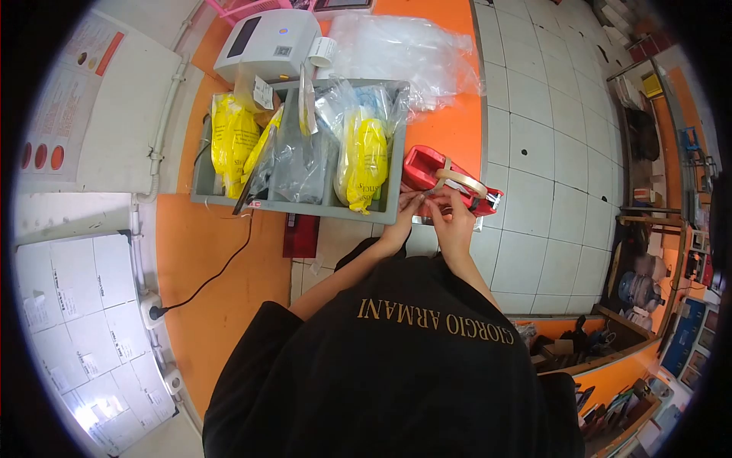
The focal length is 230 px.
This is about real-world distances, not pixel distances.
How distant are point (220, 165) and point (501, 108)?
1629 millimetres

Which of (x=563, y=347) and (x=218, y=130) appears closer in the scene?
(x=218, y=130)

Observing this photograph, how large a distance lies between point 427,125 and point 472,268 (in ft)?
1.065

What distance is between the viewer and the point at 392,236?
429 millimetres

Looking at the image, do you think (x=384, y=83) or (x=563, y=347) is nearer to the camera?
(x=384, y=83)

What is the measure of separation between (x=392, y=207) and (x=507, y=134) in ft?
4.489

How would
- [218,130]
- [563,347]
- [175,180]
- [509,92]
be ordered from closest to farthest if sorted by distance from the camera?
[218,130] → [175,180] → [563,347] → [509,92]

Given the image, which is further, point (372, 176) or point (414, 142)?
point (414, 142)

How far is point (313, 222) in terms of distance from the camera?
1.438 metres

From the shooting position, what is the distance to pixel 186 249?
1.779 ft

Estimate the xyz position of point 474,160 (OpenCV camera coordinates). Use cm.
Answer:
(23.2, -15.7, 47.4)

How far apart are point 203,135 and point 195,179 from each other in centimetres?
11.4

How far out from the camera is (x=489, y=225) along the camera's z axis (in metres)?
1.344

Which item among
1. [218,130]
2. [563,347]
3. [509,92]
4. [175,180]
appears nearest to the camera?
[218,130]

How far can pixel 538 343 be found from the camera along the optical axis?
1.065m

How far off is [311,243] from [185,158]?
106.3 cm

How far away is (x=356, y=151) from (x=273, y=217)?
93.2 cm

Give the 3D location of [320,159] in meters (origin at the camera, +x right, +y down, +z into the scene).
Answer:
(-0.099, -0.139, 0.435)

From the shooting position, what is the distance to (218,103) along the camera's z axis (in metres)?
0.335

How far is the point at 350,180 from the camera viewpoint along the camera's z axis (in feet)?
1.202

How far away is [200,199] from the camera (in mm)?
469

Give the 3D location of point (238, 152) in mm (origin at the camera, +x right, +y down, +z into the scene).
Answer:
(-247, -146, 368)

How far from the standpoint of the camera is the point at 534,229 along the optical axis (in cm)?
132.4
